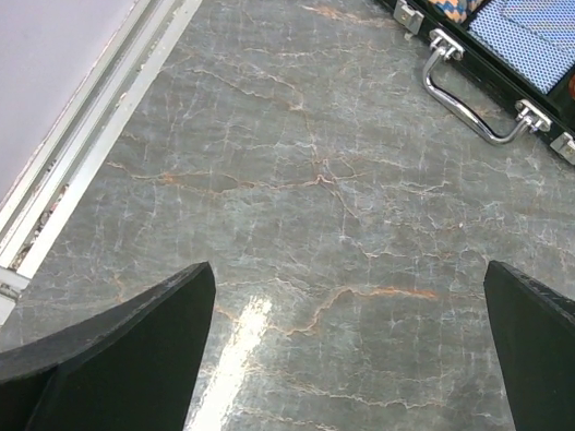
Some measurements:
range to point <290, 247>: 15.0 in
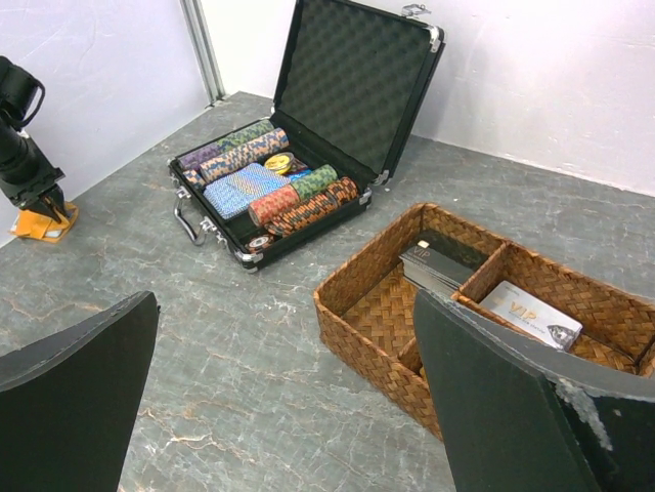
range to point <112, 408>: 4.2 in
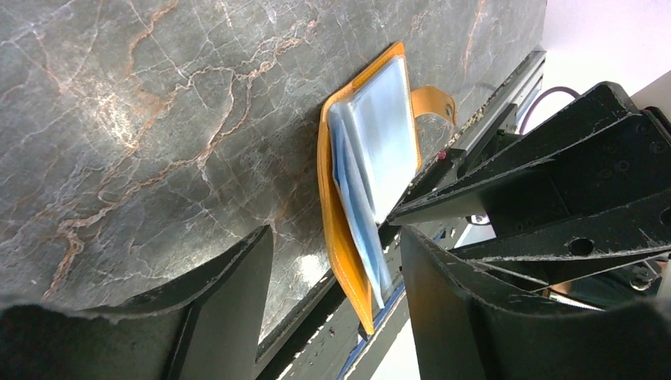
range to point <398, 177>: 9.7 in
